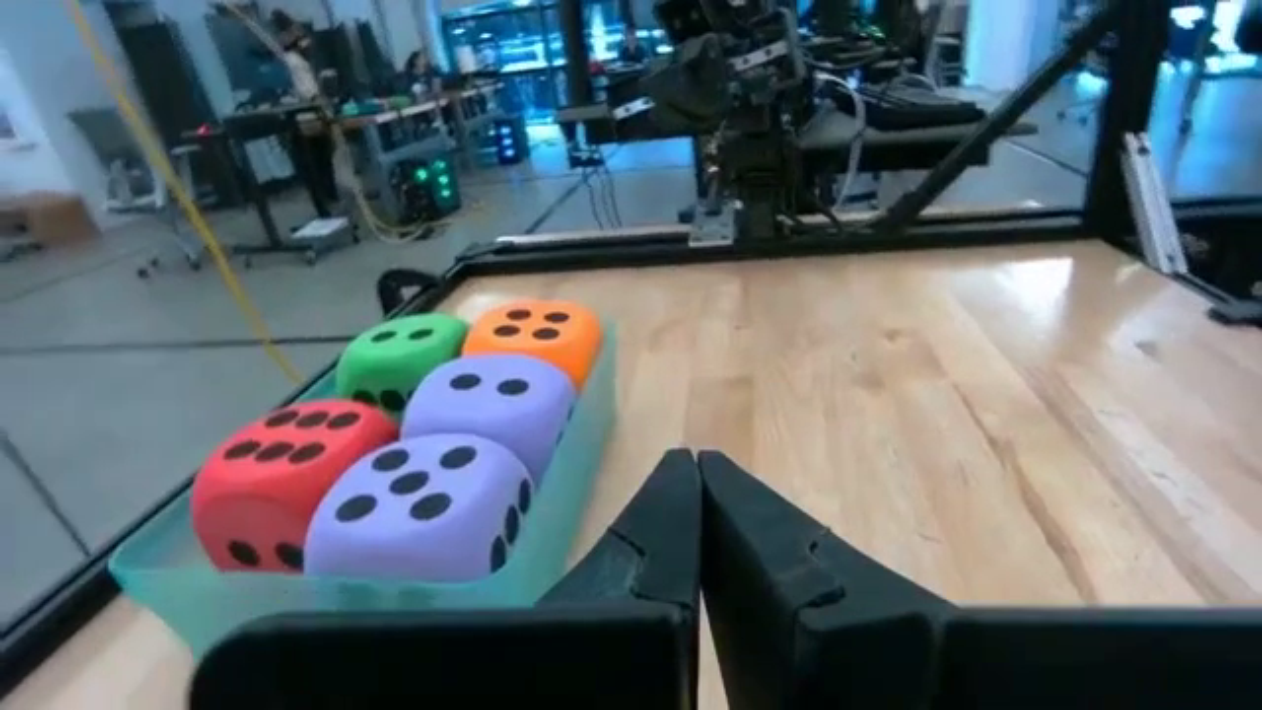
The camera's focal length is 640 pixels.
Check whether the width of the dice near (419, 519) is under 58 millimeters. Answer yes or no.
No.
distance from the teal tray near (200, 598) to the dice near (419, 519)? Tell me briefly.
Around 111 millimeters.
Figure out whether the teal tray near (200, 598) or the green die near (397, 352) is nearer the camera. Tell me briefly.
The closer one is the teal tray.
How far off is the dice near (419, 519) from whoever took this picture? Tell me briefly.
Its depth is about 252 millimeters.
